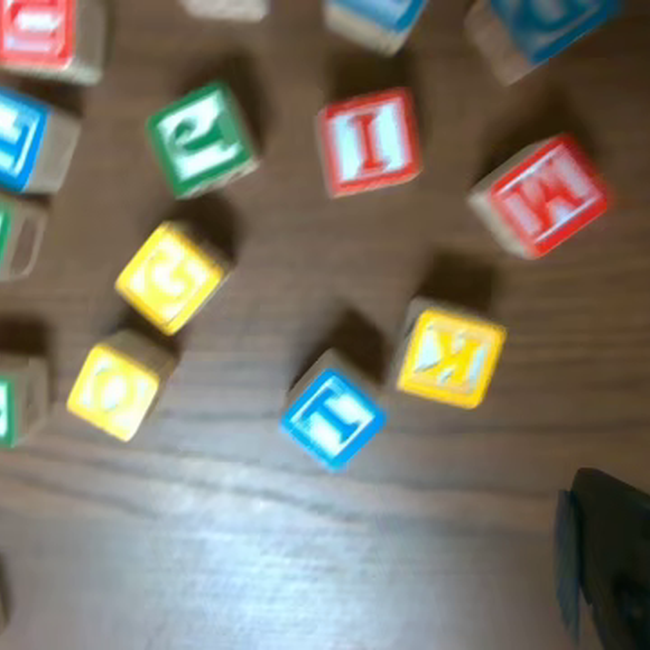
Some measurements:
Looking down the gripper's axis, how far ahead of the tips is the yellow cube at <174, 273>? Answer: That'd be 13.4 cm.
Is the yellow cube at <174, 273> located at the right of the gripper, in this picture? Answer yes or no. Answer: No.
